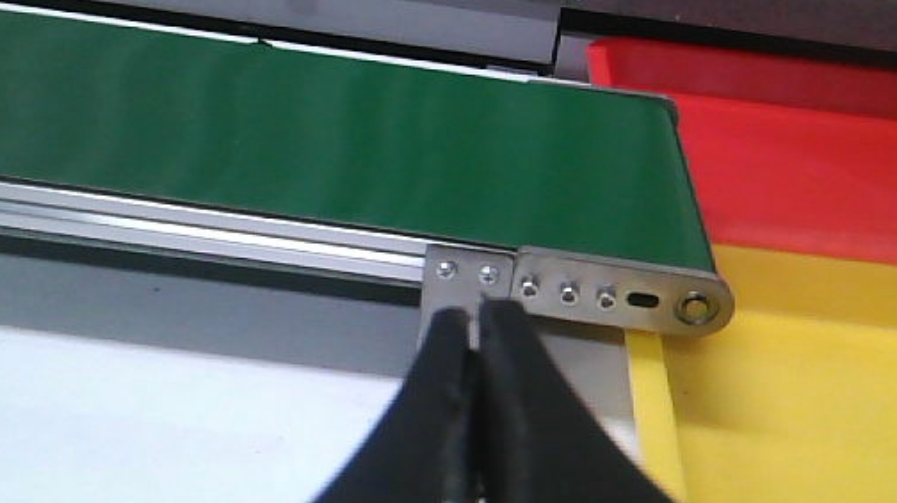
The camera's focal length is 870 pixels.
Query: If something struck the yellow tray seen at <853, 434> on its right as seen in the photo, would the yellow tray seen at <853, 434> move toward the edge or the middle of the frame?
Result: the middle
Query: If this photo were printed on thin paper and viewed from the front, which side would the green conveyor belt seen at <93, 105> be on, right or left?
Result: left
